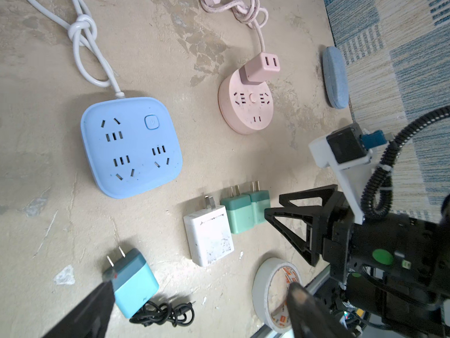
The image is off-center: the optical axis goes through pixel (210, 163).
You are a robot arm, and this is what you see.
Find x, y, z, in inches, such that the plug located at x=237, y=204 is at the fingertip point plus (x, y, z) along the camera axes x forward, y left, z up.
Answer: (7.1, -2.1, -0.3)
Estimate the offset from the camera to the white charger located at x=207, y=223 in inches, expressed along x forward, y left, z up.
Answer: (9.4, -0.3, -2.9)
